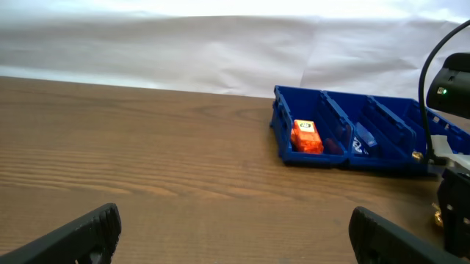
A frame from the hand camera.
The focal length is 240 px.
- distance from fingertips to the orange candy seen at (x=305, y=139) (centimetres): 31.7
